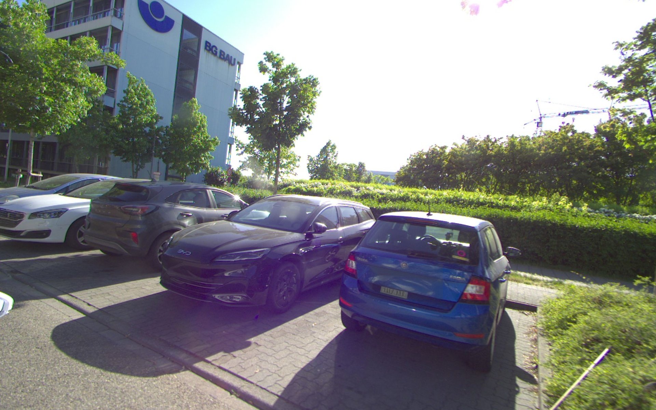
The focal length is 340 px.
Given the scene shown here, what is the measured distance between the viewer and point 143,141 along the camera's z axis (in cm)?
2760

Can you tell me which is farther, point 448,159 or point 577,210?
point 448,159

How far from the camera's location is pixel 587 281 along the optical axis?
866 centimetres

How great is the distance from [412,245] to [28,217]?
6995 millimetres

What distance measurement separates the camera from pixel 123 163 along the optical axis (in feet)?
110

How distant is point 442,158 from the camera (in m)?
28.0

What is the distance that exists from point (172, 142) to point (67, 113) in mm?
23688

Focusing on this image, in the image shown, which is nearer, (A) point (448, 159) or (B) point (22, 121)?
(B) point (22, 121)

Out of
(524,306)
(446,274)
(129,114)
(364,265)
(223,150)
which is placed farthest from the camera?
(223,150)

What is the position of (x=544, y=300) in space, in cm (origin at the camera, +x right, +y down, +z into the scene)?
(392, 152, 615)

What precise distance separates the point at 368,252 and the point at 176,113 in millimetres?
33592

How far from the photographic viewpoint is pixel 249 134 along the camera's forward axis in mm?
10823

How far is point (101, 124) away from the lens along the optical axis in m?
26.9

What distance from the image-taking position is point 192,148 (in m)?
34.2

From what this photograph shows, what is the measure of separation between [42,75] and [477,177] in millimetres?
23868

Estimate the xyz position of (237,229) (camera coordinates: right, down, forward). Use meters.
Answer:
(-1.29, 0.20, 4.72)

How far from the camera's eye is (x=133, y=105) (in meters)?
27.8

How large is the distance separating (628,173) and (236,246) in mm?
25558

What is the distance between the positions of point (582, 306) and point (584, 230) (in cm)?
767

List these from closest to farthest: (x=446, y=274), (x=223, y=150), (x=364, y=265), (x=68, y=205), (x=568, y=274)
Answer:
(x=446, y=274), (x=364, y=265), (x=68, y=205), (x=568, y=274), (x=223, y=150)

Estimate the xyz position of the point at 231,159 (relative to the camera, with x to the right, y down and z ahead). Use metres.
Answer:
(-13.25, -7.12, 45.62)

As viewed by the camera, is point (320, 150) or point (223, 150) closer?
point (320, 150)

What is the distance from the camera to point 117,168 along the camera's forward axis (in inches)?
1296
